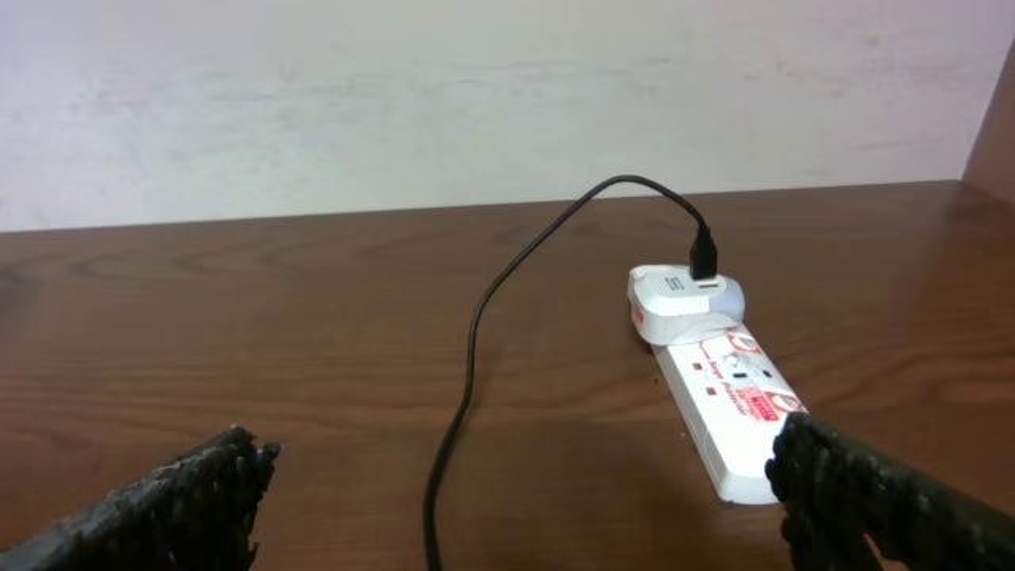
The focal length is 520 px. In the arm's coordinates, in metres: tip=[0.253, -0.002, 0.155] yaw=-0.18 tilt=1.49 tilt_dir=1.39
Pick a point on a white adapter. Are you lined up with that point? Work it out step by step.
White adapter: at (731, 390)
Spot straight below the gripper: below the picture
Offset right in the picture ~ 0.126 m
Offset up in the picture ~ 0.163 m
Picture right, in the arm's axes = (cos(yaw), sin(yaw)) = (cos(-0.18), sin(-0.18)) = (0.984, -0.179)
Picture up, in the arm's axes = (-sin(yaw), cos(yaw)) = (0.179, 0.984)
Move = offset right * picture right + offset up * picture up = 0.126 * (0.984, -0.179) + 0.163 * (0.179, 0.984) = (0.153, 0.138) m
Target = tip + move = (0.253, -0.002) + (0.153, 0.138) = (0.406, 0.136) m
Distance to move = sqrt(0.153**2 + 0.138**2) = 0.206 m
Lined up (within 0.02 m)? 0.206 >= 0.02, so no
